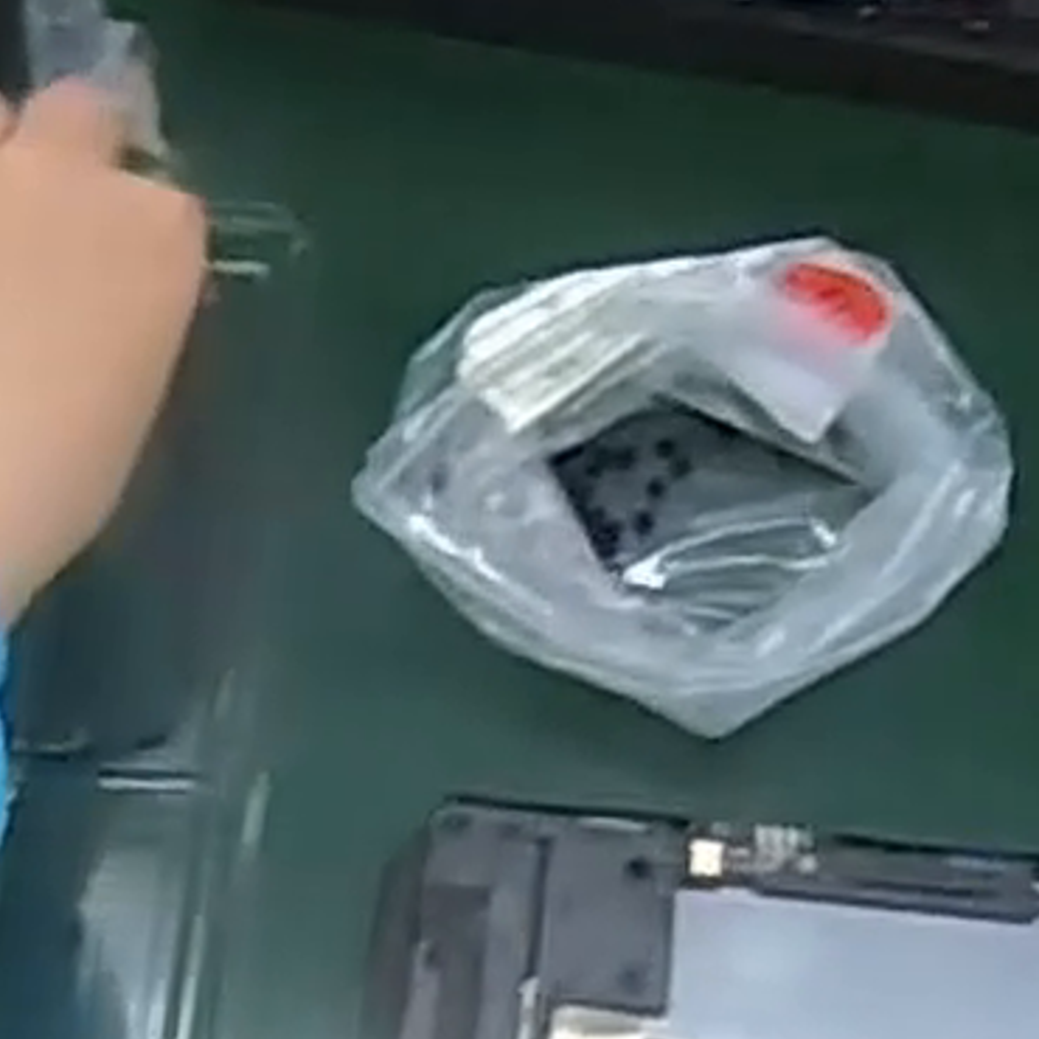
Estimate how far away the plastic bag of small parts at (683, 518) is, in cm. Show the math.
Endpoints: (352, 485), (1014, 485)
Actual size: about 13.4 cm
Size in pixels = 1014 - 352 = 662 px
Focal length: about 2100 px
Distance = focal length * actual size / size in pixels = 2100 * 13.4 / 662 = 42.5 cm
